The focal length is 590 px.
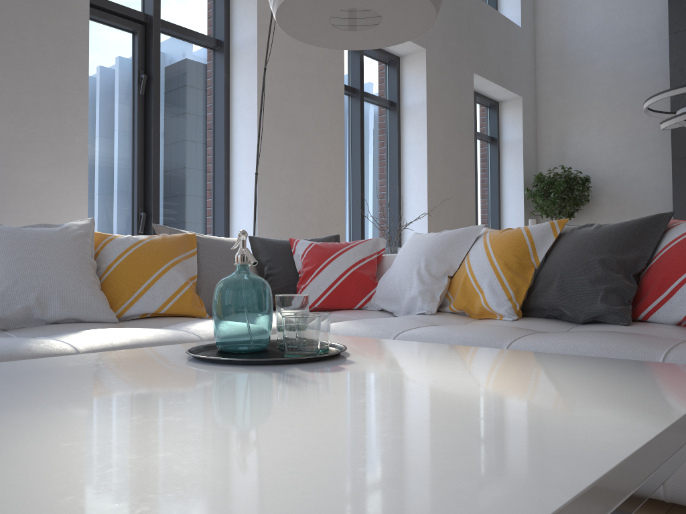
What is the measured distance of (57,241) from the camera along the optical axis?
90.1 inches

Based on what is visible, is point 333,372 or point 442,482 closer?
point 442,482

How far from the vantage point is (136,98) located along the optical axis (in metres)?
4.25

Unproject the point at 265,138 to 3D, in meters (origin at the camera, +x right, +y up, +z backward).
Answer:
(-0.60, 0.92, -4.57)

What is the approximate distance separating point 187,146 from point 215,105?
1.48ft

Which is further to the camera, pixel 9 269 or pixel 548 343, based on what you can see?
pixel 9 269

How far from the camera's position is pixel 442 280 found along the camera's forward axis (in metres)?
2.61

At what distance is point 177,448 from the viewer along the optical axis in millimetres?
564

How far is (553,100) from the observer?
8152mm

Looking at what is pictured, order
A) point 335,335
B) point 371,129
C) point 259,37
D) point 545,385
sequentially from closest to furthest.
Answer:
1. point 545,385
2. point 335,335
3. point 259,37
4. point 371,129

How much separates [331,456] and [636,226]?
1.99 metres

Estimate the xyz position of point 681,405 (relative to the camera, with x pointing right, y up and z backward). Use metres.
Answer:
(0.42, -0.18, -0.74)

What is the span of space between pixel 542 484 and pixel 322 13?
178cm

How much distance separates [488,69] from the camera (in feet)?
23.9

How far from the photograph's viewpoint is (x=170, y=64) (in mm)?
4498

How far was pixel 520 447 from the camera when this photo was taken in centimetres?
56

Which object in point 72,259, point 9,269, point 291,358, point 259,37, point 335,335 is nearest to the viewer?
point 291,358

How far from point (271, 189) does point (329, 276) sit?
1.82m

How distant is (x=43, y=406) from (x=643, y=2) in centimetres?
853

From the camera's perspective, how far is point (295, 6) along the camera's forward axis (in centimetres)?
188

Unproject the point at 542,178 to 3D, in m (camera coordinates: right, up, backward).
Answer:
(2.59, 1.02, -7.72)

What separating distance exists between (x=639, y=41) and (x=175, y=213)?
6248 mm

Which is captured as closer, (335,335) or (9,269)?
(335,335)
